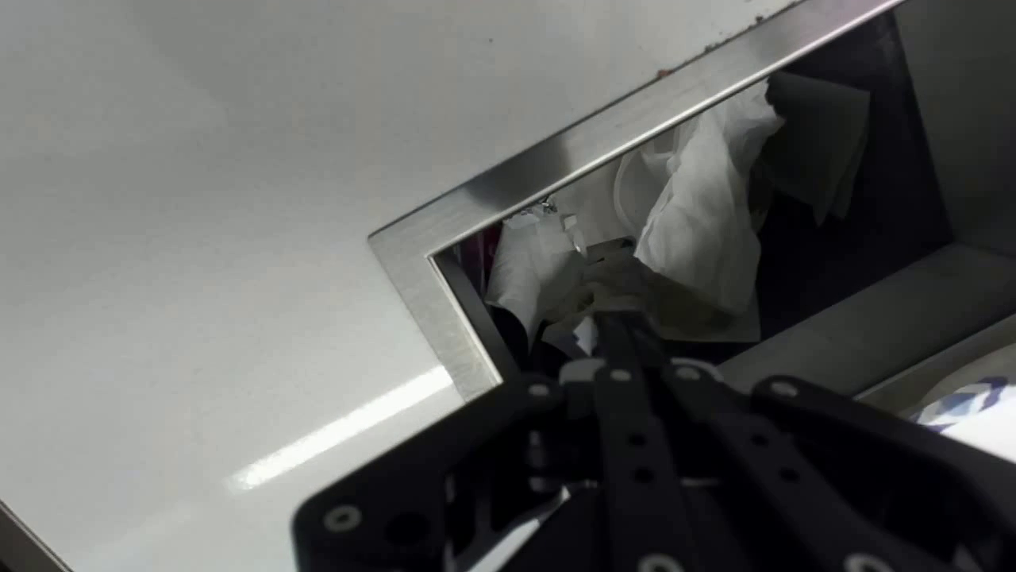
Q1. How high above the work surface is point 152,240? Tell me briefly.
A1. Measured up from the work surface, point 152,240 is at 0.0 centimetres.

